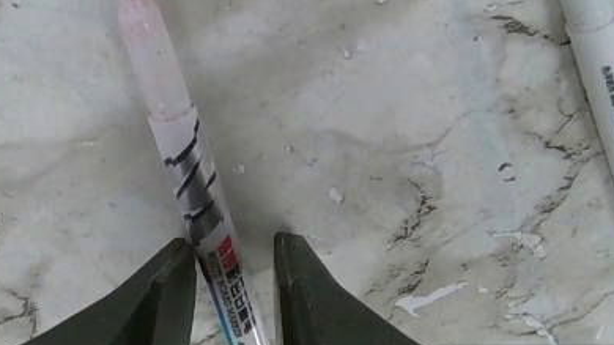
- If the green-tipped pen near 610,85 were pushed sideways until it fit snugly against the red-tipped pen near 166,123, which way would it travel in the photo, left or right?
[1] right
[2] left
- [2]
- If a person looks straight into the lens, is the green-tipped pen near 610,85 on their left side relative to the red-tipped pen near 166,123?
[1] yes
[2] no
- [1]
